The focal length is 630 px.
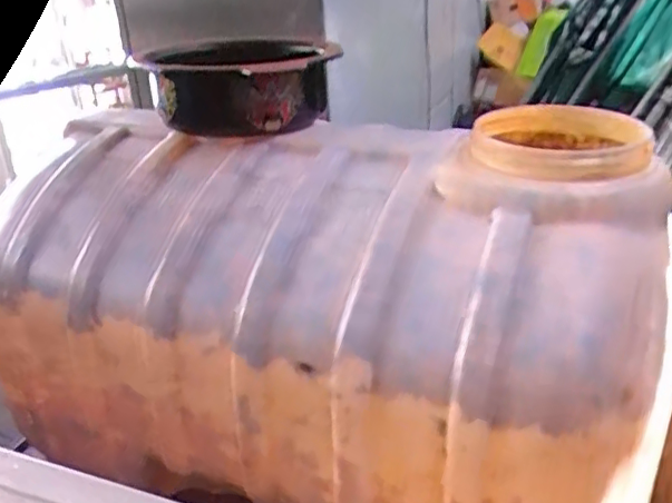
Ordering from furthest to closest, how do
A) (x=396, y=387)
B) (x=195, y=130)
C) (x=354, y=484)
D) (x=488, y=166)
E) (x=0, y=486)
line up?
(x=195, y=130), (x=488, y=166), (x=354, y=484), (x=396, y=387), (x=0, y=486)

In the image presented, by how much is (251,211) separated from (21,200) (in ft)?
1.472

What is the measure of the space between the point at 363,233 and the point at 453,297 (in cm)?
16.3

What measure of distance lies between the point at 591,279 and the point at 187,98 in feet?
2.195

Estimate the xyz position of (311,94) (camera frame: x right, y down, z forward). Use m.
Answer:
(-0.045, -0.288, 1.146)

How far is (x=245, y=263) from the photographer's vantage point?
2.941 feet

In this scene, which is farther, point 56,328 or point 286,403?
point 56,328

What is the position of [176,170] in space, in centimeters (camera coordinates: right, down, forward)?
(-26.3, -13.3, 103.4)

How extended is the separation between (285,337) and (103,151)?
0.536 m

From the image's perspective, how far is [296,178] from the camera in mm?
932

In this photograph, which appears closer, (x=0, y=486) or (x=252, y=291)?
(x=0, y=486)

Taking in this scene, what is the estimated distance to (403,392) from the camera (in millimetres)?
756

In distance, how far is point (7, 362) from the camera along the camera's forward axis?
1.065m

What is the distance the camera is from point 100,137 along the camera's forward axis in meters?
1.153

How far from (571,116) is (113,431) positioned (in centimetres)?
92.1

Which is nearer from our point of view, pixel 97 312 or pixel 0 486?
pixel 0 486

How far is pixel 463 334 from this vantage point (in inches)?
29.39

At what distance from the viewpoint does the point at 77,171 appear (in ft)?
3.621

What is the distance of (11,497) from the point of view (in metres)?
0.439

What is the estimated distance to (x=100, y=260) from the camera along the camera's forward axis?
3.258 ft

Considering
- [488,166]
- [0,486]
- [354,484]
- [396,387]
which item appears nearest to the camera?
[0,486]

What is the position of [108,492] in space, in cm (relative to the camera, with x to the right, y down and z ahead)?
(-16.0, 17.0, 44.3)

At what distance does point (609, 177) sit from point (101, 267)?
2.500 feet
